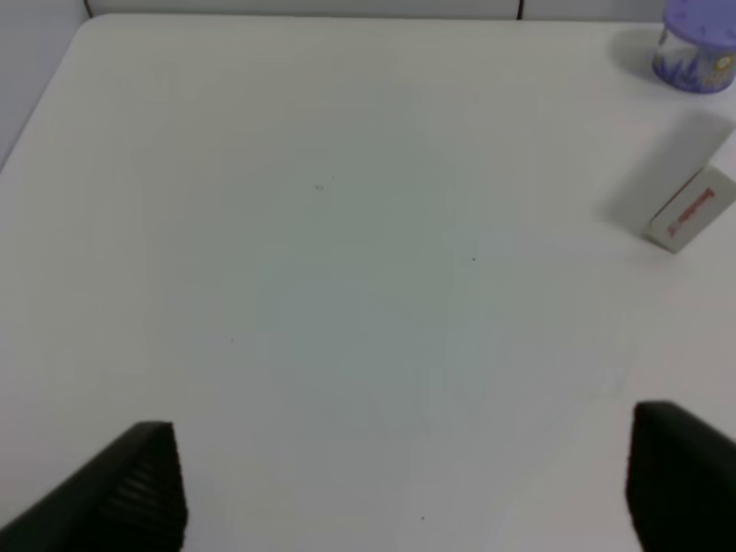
**Locate a white carton and estimate the distance from the camera (cm).**
(690, 207), 44.7 centimetres

**Is pixel (352, 86) nearer than 100 centimetres to the camera or not?**
Yes

